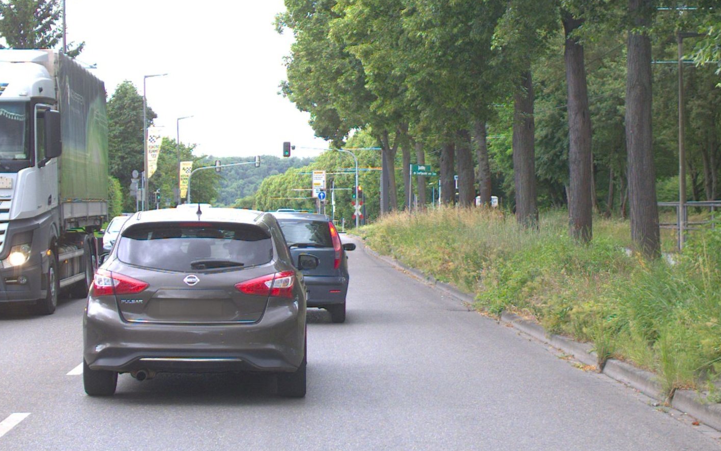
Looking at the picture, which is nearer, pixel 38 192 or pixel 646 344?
pixel 646 344

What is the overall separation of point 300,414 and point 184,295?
1243mm

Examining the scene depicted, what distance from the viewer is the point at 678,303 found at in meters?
15.8

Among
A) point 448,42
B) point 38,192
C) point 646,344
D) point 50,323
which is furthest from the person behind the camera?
point 448,42

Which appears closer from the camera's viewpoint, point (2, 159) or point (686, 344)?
point (686, 344)

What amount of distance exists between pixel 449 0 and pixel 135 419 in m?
23.7

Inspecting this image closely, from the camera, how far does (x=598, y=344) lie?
18779mm

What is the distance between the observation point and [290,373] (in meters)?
13.1

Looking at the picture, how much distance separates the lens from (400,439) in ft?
38.6

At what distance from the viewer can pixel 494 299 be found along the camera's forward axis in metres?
27.7

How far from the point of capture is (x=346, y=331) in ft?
71.0

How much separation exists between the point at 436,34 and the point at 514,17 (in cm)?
177

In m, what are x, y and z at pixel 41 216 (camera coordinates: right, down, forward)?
(-4.56, -0.13, 24.83)

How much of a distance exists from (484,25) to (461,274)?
11354 mm

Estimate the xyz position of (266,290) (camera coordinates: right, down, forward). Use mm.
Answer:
(-714, 492, 13268)

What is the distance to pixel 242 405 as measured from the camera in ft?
44.4

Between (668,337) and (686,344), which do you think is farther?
(668,337)

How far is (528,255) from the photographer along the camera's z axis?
28881 mm

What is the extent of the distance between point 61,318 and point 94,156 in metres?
5.19

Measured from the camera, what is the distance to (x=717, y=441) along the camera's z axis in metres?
11.9

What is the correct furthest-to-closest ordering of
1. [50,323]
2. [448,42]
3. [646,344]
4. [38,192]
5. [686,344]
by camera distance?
1. [448,42]
2. [38,192]
3. [50,323]
4. [646,344]
5. [686,344]

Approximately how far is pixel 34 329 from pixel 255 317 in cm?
966

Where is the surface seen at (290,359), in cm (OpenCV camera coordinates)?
(-53, 99, 1306)
